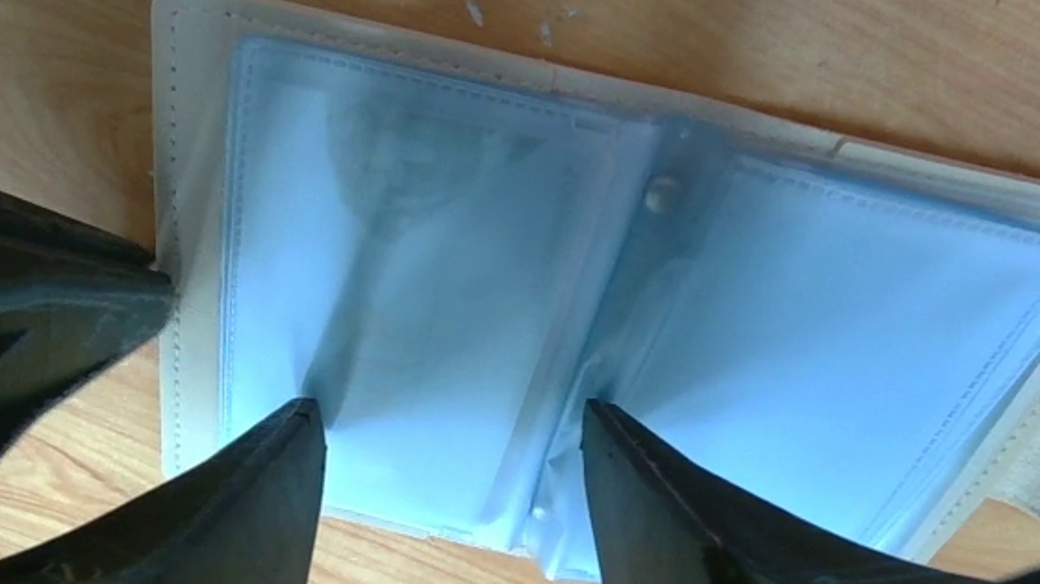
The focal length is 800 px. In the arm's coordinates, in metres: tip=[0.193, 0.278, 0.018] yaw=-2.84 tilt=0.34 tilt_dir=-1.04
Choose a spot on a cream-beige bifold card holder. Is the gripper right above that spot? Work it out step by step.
Cream-beige bifold card holder: at (488, 236)
Where the gripper would land: (429, 417)
Offset right in the image ≈ 0.012 m
Offset up in the image ≈ 0.037 m
Image right, in the arm's axes = (cos(yaw), sin(yaw)) = (cos(-2.84), sin(-2.84)) = (-0.955, -0.297)
Image up, in the arm's axes = (-sin(yaw), cos(yaw)) = (0.297, -0.955)
Move = offset right × image right + offset up × image up = 0.012 × (-0.955, -0.297) + 0.037 × (0.297, -0.955) = (0.000, -0.039) m
Goal = tip + move = (0.193, 0.278) + (0.000, -0.039) = (0.193, 0.239) m
Length of the move = √(0.000² + (-0.039)²) = 0.039 m
Lined up (within 0.02 m)? 0.039 ≥ 0.02, so no
